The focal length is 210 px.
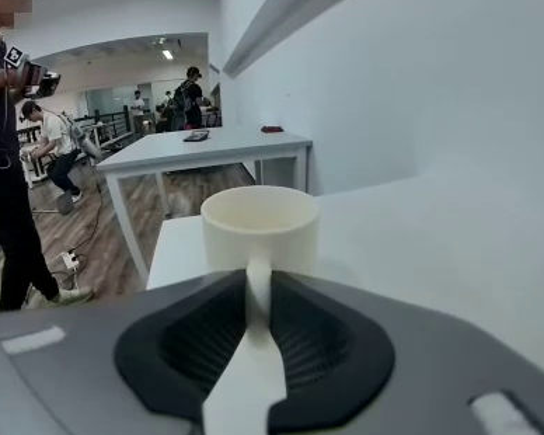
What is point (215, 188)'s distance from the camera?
2.322m

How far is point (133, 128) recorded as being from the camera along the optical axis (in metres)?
3.538

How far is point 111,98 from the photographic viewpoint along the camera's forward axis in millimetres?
3144

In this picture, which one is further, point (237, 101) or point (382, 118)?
point (237, 101)

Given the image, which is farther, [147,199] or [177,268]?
[147,199]

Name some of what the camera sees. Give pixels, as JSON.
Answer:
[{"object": "cream ceramic cup", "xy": [261, 228]}]

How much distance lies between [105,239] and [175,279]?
5.838 ft

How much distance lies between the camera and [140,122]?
3509 millimetres

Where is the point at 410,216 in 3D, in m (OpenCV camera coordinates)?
(0.235, 0.007, 0.333)

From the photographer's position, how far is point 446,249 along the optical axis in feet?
0.840

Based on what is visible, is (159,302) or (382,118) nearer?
(159,302)

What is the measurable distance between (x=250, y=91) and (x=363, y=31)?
5.243 ft

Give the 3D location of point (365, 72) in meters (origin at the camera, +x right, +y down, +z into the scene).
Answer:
(0.301, -0.435, 0.527)

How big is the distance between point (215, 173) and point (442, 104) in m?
2.705

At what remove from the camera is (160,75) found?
3136mm

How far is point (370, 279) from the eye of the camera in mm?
230

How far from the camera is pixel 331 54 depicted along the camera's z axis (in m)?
0.636

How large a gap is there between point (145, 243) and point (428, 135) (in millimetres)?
1752
